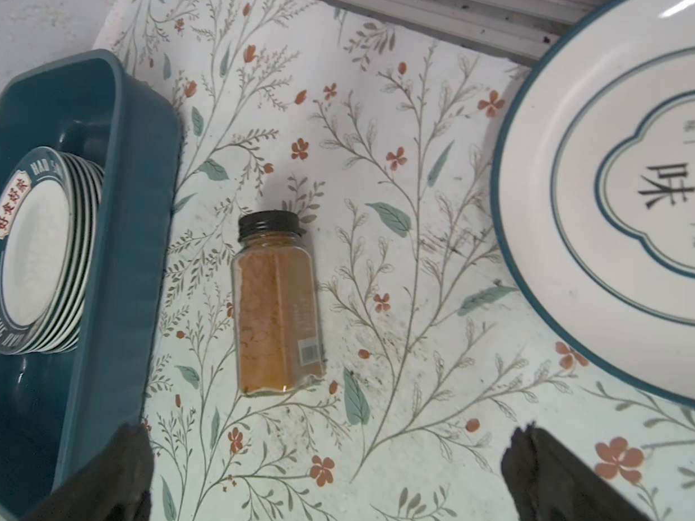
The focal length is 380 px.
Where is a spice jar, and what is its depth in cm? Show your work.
Pixel: (280, 362)
Opposite edges: (234, 304), (315, 298)
Size in pixels = sqrt((315 - 234)^2 + (304 - 298)^2) = 81 px
Real size: about 5.1 cm
Depth = focal length * real size / size in pixels = 380 * 5.1 / 81 = 23.9 cm
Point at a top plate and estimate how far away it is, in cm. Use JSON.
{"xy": [687, 178], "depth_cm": 16.8}
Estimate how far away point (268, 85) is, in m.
0.310
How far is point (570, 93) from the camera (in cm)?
19.0
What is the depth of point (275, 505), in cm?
25.8
